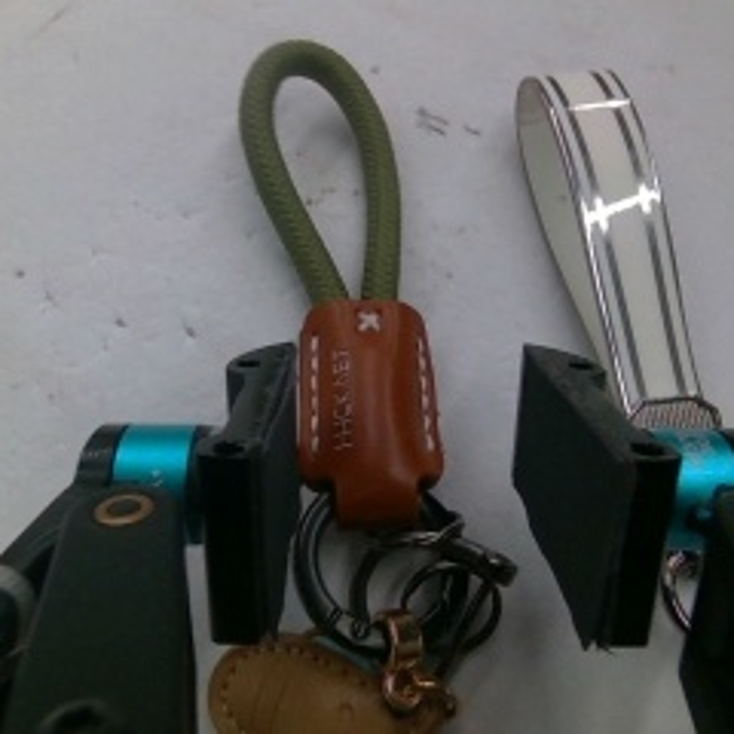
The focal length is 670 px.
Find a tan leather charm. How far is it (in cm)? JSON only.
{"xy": [371, 432], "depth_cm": 10.6}
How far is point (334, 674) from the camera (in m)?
0.10
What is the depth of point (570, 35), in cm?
16.3
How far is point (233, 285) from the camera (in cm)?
13.3
